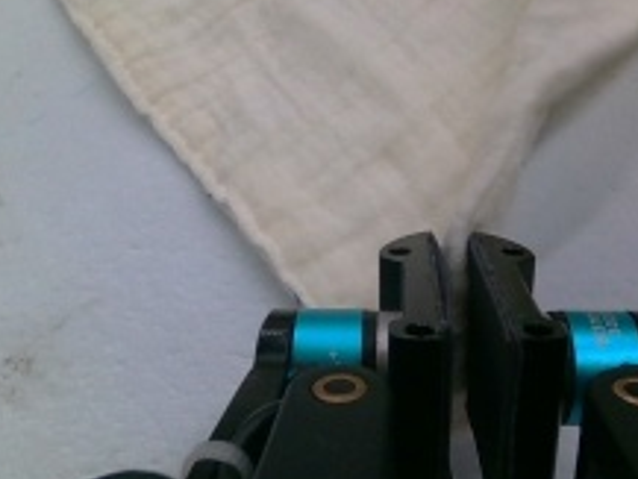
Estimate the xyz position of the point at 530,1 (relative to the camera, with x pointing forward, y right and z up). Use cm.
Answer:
(15.9, 5.4, 6.1)

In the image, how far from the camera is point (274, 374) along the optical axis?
7.9 cm

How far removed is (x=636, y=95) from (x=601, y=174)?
25 mm

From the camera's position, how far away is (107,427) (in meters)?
0.123

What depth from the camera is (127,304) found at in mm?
136

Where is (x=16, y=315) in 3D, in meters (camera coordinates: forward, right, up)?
(0.140, -0.063, -0.016)

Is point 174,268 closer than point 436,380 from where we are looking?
No

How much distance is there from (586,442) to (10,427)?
108 millimetres

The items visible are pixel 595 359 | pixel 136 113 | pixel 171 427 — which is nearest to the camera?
pixel 595 359

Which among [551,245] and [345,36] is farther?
[345,36]

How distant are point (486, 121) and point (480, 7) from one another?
0.134 ft

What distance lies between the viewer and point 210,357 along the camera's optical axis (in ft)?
0.417

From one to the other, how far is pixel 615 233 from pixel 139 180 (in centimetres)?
10.6

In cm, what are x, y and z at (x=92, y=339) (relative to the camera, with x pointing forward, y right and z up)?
(13.4, -4.5, -2.0)

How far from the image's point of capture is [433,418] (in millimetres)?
74

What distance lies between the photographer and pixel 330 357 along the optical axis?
0.260ft

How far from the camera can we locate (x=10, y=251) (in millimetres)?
149

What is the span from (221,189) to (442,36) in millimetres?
68

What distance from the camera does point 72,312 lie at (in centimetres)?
13.8

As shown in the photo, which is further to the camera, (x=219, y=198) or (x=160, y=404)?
(x=219, y=198)

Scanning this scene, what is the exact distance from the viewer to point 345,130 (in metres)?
0.150

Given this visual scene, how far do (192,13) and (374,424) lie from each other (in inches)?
5.83

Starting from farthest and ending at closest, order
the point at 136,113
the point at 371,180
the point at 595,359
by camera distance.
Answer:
the point at 136,113 → the point at 371,180 → the point at 595,359
